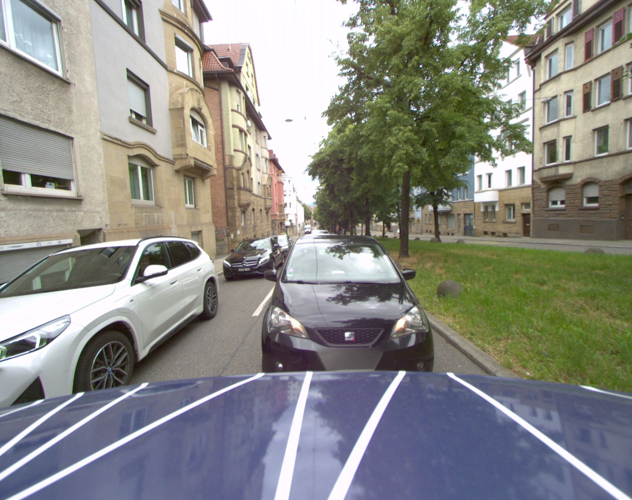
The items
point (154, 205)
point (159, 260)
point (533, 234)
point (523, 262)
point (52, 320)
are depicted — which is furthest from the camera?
point (533, 234)

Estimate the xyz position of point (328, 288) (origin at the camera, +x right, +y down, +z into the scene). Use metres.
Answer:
(0.14, 0.47, 3.47)

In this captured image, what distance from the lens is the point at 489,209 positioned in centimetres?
2990

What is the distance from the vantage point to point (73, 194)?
7385 millimetres

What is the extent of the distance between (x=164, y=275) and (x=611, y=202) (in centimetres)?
2482

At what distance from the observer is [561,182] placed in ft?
67.9

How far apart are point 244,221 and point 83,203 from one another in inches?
711

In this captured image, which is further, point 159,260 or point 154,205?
point 154,205

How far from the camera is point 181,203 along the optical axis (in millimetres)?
13344

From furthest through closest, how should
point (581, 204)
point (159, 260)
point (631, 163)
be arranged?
point (581, 204)
point (631, 163)
point (159, 260)

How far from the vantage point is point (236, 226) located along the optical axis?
22218mm

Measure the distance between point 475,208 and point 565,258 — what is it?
83.1 feet

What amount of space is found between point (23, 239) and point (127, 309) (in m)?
5.50

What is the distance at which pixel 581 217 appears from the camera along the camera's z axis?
19401 mm

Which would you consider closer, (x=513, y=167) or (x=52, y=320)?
(x=52, y=320)

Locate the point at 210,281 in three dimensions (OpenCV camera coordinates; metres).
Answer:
(-2.09, 0.60, 5.34)

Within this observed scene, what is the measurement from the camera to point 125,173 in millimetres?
9390

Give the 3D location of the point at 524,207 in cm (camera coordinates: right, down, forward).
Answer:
(1847, -380, 2473)

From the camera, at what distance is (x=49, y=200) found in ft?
22.1

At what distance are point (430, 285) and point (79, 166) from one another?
1013 cm

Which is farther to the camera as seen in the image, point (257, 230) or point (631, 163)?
point (257, 230)

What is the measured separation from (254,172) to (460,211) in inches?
1027

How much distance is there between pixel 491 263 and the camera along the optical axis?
28.5 ft
